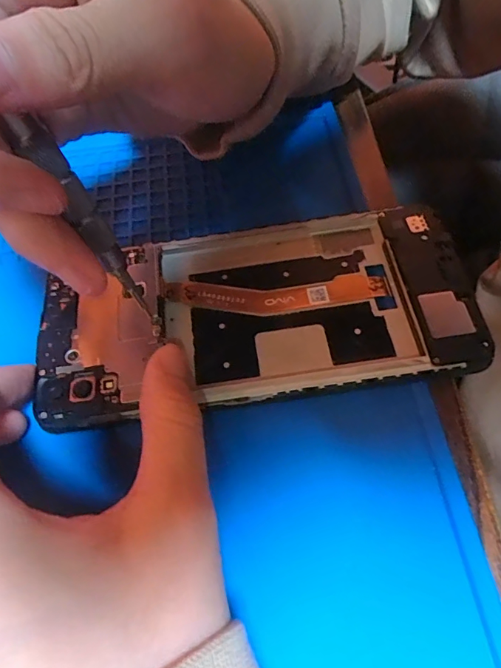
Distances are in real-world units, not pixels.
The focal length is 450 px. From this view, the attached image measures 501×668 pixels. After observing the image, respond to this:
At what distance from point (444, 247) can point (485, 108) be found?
1.238 feet

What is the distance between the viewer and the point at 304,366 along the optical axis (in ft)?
0.49

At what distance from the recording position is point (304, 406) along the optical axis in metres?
0.14

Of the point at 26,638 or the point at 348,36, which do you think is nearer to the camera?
the point at 26,638

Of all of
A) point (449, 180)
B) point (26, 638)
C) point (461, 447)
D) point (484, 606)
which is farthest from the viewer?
point (449, 180)

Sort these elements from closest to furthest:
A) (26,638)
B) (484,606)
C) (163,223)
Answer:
(26,638), (484,606), (163,223)

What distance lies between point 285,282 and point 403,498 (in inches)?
3.25

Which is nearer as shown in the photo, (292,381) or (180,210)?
(292,381)

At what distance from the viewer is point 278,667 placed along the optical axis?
4.38 inches

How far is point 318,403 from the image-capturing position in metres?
0.14

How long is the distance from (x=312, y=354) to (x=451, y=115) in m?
0.41

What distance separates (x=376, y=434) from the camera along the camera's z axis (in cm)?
14.1

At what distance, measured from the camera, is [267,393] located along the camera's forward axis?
5.61 inches

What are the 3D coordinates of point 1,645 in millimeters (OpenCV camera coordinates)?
(-43, 54, 76)

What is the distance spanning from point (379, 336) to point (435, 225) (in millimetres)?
52

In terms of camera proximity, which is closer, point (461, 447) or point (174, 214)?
point (461, 447)

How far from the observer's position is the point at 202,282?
0.552 ft

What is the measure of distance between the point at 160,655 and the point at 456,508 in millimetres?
90

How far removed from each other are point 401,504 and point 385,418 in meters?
0.03

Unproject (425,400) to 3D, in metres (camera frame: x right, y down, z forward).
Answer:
(0.056, 0.021, 0.143)

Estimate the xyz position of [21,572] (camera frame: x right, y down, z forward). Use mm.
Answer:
(-43, 44, 82)

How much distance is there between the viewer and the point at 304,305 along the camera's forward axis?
0.16 metres

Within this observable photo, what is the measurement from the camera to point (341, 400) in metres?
0.14
